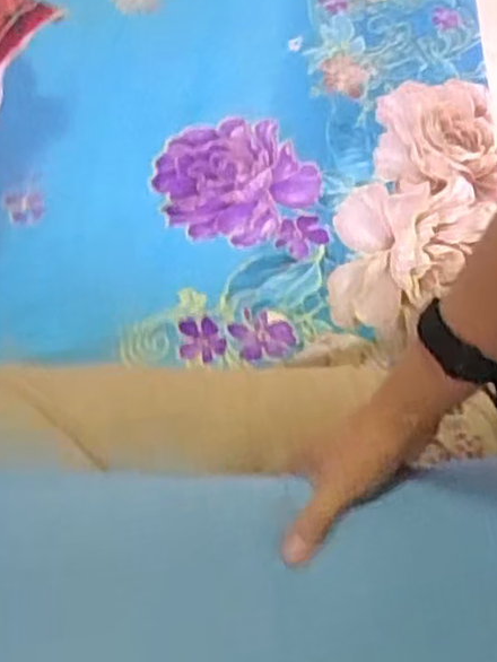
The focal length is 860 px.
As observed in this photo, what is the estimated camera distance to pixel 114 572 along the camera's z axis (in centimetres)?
60.5

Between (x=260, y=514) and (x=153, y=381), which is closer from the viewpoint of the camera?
(x=260, y=514)

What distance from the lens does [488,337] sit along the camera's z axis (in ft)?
1.751

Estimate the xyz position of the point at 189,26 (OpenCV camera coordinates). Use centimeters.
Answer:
(-7.6, -38.5, 104.2)

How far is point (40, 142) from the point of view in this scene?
918mm

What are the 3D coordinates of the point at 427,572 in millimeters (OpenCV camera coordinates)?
(121, 158, 609)

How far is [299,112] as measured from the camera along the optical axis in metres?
1.015

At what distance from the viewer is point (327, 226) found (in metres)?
0.956

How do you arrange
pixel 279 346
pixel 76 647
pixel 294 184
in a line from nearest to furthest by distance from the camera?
pixel 76 647 → pixel 279 346 → pixel 294 184

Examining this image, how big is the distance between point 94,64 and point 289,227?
30.0 centimetres

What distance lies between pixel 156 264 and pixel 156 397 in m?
0.211

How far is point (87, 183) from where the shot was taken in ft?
3.030

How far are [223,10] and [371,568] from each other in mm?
736

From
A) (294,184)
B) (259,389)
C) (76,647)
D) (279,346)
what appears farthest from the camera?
(294,184)

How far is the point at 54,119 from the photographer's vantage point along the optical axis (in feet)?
3.068

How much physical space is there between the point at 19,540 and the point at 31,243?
0.366 meters

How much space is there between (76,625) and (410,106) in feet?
2.371

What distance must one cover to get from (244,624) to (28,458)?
188mm

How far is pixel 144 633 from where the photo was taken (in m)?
0.596

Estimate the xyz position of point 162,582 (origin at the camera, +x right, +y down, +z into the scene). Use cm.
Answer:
(-5.5, 16.0, 60.5)

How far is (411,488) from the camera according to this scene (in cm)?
62.7

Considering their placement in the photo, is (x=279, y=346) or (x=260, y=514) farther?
(x=279, y=346)
